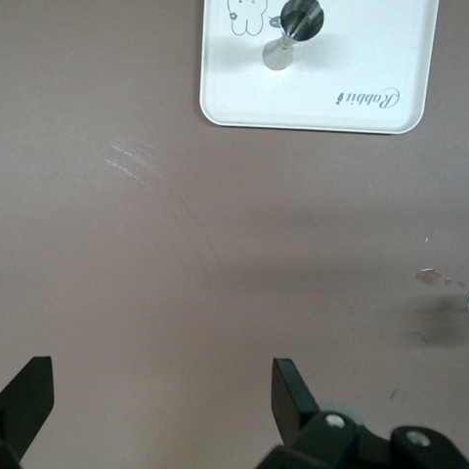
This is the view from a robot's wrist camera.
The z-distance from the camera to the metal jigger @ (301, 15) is 40.2 cm.
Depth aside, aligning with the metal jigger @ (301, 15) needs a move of 13.4 cm right and 28.0 cm up.
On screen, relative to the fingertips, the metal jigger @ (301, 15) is higher.
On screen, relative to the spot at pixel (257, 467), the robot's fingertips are higher.
